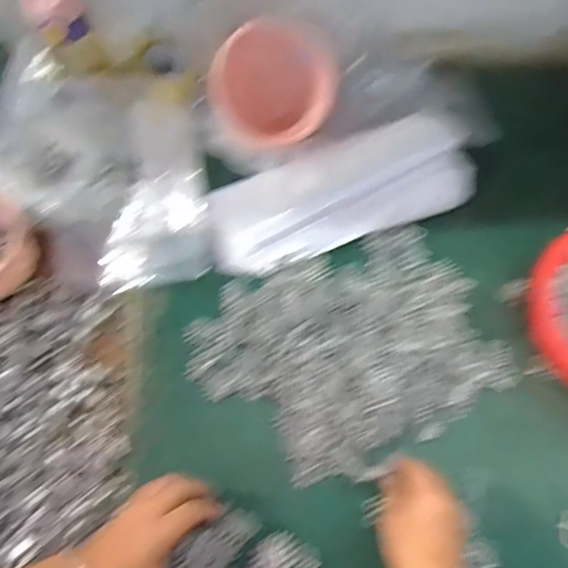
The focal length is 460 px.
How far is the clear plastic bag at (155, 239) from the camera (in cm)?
62.8
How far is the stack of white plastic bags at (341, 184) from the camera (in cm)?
62.1
